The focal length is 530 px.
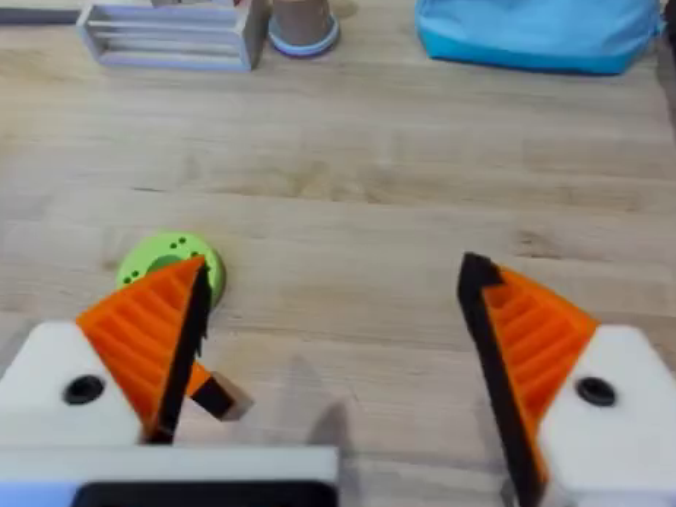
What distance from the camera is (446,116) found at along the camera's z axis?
0.548m

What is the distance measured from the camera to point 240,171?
52.5 centimetres

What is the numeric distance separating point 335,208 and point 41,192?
0.293 metres

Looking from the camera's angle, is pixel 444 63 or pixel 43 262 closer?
pixel 43 262

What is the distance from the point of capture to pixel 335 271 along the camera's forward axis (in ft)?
1.550

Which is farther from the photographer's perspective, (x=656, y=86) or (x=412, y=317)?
(x=656, y=86)

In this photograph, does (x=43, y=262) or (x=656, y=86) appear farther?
(x=656, y=86)

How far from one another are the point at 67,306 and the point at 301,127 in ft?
0.915

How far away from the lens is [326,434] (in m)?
0.410

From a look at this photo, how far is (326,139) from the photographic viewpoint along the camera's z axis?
54.0 cm

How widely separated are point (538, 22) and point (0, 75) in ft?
1.934

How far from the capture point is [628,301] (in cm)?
45.0

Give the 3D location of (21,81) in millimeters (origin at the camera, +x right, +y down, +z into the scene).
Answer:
(-359, -196, 594)

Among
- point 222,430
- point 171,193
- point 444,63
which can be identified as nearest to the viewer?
point 222,430

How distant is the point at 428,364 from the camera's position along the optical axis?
1.418ft

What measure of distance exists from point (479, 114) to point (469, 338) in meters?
0.239

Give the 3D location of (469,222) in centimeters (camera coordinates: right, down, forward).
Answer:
(11.9, -2.8, 48.9)

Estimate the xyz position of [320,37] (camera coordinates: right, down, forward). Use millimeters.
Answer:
(-19, -237, 581)

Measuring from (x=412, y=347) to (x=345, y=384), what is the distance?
63 mm

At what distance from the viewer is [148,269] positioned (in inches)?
18.08

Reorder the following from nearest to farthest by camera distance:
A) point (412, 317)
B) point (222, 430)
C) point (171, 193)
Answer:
point (222, 430) → point (412, 317) → point (171, 193)

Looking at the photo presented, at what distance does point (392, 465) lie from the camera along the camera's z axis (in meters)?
0.399

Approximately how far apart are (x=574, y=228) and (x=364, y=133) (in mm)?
218
